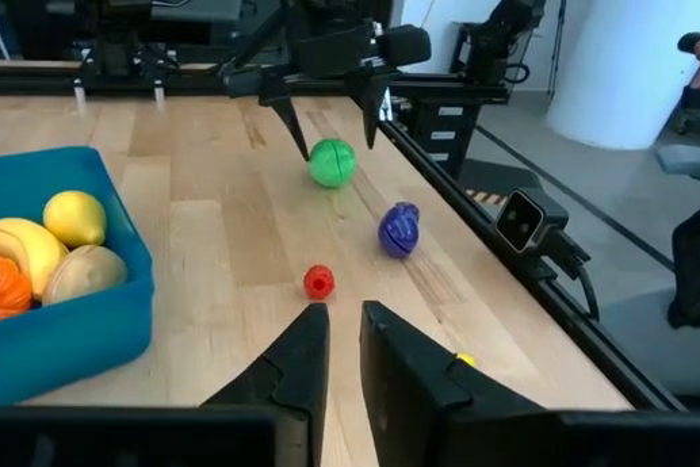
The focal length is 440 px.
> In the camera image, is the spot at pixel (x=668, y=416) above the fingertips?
no
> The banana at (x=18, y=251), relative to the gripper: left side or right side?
left
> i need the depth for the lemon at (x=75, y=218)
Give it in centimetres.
31.4 cm
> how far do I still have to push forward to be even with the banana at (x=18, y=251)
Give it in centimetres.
17.3 cm
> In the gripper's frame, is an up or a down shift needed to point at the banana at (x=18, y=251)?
down
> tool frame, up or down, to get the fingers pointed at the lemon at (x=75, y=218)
down
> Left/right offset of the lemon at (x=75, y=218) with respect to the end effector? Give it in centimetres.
17.6 cm to the left
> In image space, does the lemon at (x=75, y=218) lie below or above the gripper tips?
above
